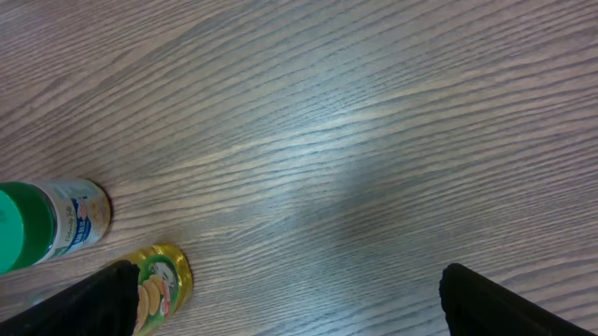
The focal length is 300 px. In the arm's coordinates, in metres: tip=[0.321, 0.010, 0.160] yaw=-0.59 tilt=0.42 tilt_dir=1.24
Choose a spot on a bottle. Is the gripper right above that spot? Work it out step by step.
Bottle: pixel (54, 210)
Spot straight below the gripper: (319, 203)
Offset right in the image ≈ -0.199 m
Offset up in the image ≈ -0.002 m
Image right, in the arm's axes = (cos(yaw), sin(yaw)) = (cos(-0.59), sin(-0.59)) = (0.831, -0.556)
Image up, in the arm's axes = (-sin(yaw), cos(yaw)) = (0.556, 0.831)
Move = offset right * image right + offset up * image up = -0.199 * (0.831, -0.556) + (-0.002) * (0.556, 0.831) = (-0.166, 0.109) m
Target = tip + move = (0.321, 0.010) + (-0.166, 0.109) = (0.155, 0.119) m
Distance to move = sqrt((-0.166)^2 + 0.109^2) = 0.199 m
Lined up (within 0.02 m)? 0.199 >= 0.02, so no
